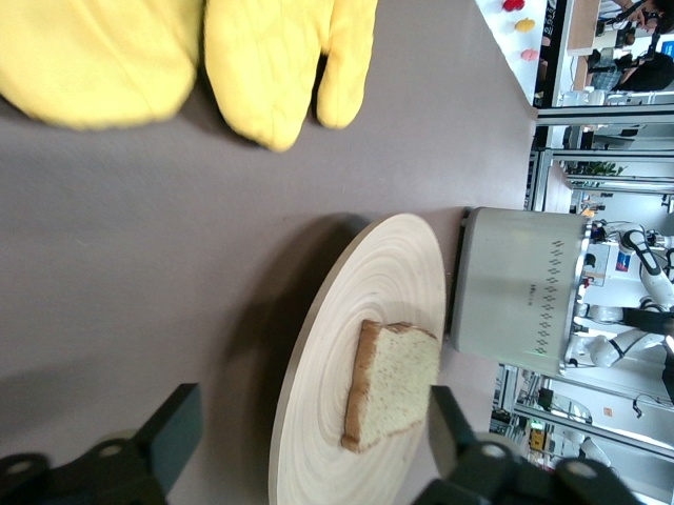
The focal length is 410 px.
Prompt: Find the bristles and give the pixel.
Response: Bristles not visible.

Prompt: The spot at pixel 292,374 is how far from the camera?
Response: 23.7 centimeters.

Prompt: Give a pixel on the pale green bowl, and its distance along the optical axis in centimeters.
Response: Not in frame.

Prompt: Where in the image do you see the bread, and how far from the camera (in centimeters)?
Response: 395,384, 39.5 centimeters

